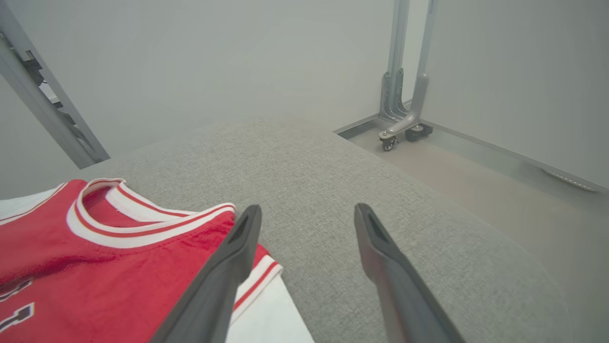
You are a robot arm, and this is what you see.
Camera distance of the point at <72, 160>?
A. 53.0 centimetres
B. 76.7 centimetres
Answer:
A.
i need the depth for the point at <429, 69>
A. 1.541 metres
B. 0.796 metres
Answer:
B.
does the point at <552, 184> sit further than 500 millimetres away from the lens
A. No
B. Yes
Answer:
B.
